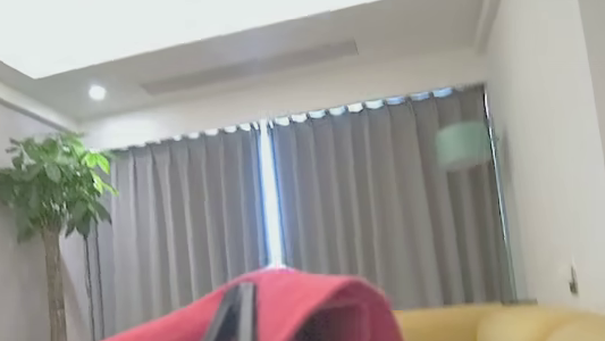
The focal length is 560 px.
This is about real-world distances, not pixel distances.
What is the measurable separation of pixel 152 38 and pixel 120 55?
0.715 ft

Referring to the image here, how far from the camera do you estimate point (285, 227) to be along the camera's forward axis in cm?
382.4

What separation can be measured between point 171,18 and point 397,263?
78.83 inches

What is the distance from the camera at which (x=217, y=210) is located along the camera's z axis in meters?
3.95

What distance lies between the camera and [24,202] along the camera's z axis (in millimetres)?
3216

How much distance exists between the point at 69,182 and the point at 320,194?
1.61m

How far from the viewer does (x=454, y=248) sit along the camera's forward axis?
358.3 centimetres

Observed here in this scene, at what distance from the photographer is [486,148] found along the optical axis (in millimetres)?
3166

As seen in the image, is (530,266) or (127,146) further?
(127,146)

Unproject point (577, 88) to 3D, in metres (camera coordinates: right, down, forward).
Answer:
(0.892, -0.260, 1.950)

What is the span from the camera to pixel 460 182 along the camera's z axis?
367.6 centimetres

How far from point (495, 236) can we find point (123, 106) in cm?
275.4

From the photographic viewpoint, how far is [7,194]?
320.3cm

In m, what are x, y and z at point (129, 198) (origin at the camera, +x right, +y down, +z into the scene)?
(-1.286, 0.205, 4.111)

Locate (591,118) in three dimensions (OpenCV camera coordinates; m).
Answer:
(0.889, -0.152, 1.833)

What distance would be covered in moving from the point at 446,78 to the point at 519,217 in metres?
1.14

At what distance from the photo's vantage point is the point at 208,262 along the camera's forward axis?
152.90 inches

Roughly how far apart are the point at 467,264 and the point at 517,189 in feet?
2.26

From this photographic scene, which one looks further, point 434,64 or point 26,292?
point 434,64

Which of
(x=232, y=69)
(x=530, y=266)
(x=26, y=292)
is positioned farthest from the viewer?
(x=232, y=69)

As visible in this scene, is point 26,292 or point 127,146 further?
point 127,146

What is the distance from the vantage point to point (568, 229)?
2.16 meters

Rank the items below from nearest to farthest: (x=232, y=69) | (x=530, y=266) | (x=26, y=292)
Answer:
(x=530, y=266) < (x=26, y=292) < (x=232, y=69)
